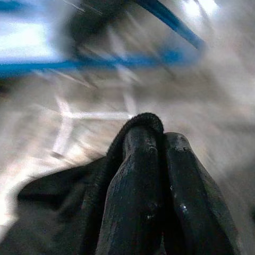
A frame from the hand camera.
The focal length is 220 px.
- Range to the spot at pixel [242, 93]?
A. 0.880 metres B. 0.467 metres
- A.
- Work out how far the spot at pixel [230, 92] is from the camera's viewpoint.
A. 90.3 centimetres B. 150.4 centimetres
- A.
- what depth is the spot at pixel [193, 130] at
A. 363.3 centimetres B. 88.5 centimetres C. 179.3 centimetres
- B.
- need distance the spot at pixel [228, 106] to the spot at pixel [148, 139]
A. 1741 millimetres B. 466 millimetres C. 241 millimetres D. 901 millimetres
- D.
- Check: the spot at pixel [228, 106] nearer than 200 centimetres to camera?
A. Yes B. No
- A.
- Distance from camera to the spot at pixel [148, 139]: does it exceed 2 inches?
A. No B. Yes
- B.
